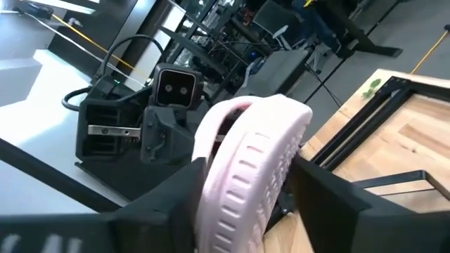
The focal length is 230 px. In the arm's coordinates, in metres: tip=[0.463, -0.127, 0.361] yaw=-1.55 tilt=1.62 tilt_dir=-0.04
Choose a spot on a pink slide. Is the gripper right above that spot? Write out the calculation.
Pink slide: at (258, 148)
Where the gripper would land: (251, 165)
Gap right in the picture ≈ 0.014 m
Gap up in the picture ≈ -0.023 m, ignoring height (the point only appears above the landing spot because of the viewpoint)
Picture right, in the arm's axes = (cos(yaw), sin(yaw)) = (cos(-1.55), sin(-1.55)) = (0.021, -1.000)
Picture up, in the arm's axes = (-sin(yaw), cos(yaw)) = (1.000, 0.021)
Move = gap right × picture right + gap up × picture up = 0.014 × (0.021, -1.000) + (-0.023) × (1.000, 0.021) = (-0.023, -0.014) m
Target = tip + move = (0.463, -0.127) + (-0.023, -0.014) = (0.440, -0.141) m
Distance to move = √((-0.023)² + (-0.014)²) = 0.027 m
Lined up (within 0.02 m)? 0.027 ≥ 0.02, so no
